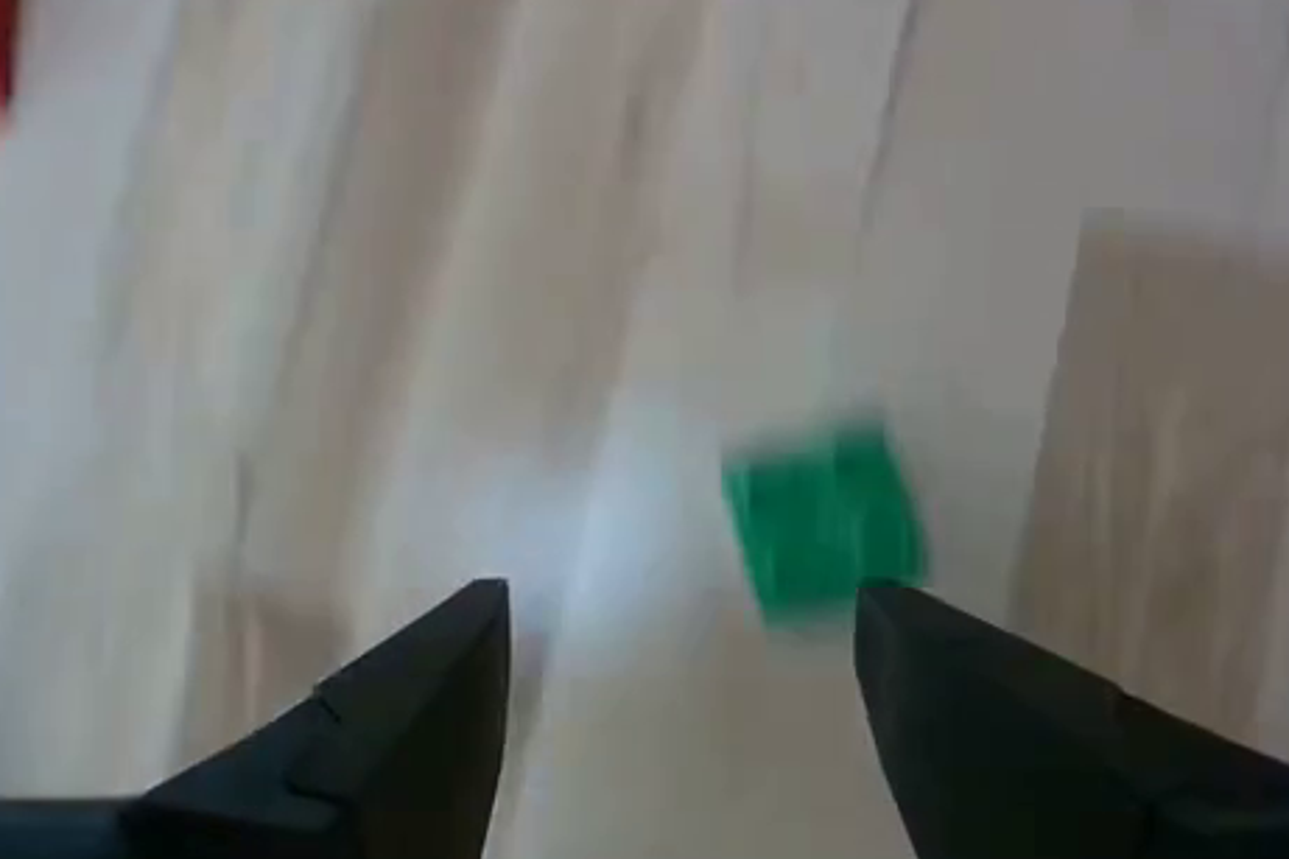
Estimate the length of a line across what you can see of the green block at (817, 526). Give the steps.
Actual size ≈ 3.3 cm
Opposite edges: (741, 550), (912, 498)
Size in the image = √((912 − 741)² + (550 − 498)²) = 179 px
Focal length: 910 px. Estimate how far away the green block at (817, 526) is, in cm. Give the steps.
Depth = focal length × actual size / size in the image = 910 × 3.3 / 179 = 16.8 cm
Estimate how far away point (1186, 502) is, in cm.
17.9
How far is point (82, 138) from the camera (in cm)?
22.5
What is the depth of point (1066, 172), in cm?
19.0
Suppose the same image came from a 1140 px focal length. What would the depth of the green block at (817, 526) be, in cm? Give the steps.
Depth = focal length × actual size / size in the image = 1140 × 3.3 / 179 = 21.0 cm
